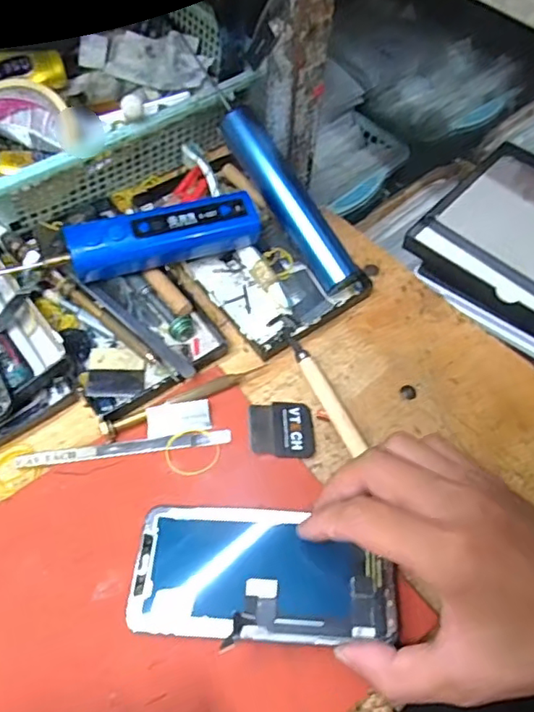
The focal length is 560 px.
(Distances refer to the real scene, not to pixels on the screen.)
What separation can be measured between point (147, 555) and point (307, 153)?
30.5 cm

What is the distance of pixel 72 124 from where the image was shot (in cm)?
41.0

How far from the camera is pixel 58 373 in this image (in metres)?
0.365

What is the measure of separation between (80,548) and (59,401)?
3.83 inches

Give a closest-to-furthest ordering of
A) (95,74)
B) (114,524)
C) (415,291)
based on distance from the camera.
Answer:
(114,524)
(415,291)
(95,74)

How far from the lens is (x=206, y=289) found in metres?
0.419

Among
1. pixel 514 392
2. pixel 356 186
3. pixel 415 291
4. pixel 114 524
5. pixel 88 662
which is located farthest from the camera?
pixel 356 186

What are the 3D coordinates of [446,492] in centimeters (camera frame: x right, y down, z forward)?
(8.5, 6.5, 26.7)

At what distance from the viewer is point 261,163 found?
16.14 inches

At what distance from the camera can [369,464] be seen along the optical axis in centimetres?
29.2

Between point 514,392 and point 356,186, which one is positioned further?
point 356,186

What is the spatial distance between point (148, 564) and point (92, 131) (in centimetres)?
31.5

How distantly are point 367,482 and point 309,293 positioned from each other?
0.171m

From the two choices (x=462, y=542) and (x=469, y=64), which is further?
(x=469, y=64)

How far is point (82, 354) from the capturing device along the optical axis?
1.260ft

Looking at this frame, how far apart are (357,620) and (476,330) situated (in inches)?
8.76

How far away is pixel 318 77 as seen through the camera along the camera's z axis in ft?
1.240

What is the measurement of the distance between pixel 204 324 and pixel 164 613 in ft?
0.615

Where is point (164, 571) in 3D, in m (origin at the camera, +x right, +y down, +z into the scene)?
(-0.056, 0.118, 0.309)

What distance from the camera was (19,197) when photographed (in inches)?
15.46

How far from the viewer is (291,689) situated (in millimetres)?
280

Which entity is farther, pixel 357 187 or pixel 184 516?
pixel 357 187

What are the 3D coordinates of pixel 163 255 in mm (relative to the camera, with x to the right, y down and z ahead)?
(-75, -74, 411)
